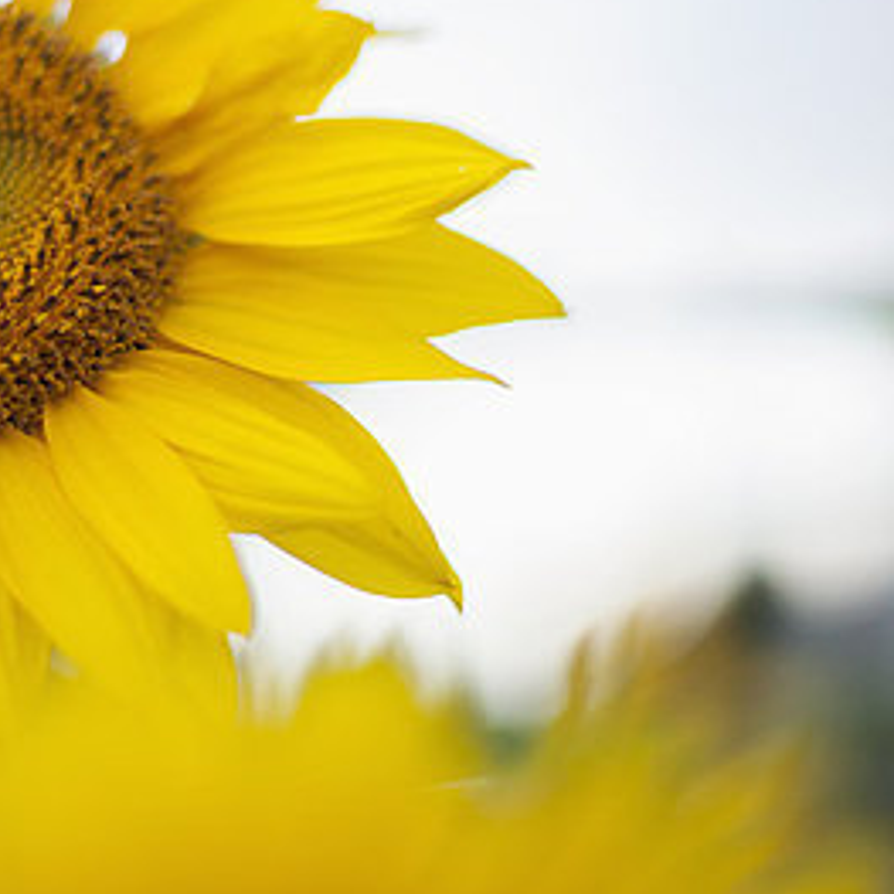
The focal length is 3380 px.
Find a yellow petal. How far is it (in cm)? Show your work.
Position in the image: (338, 181)
Opposite edges: (185, 202), (518, 164)
Span in the image = sqrt((518 - 185)^2 + (202 - 164)^2) = 335 px
True span: about 6.4 cm
Depth = focal length * true span / span in the image = 3380 * 6.4 / 335 = 64.6 cm
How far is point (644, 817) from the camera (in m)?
0.328
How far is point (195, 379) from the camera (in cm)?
65.2
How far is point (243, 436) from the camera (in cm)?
63.0
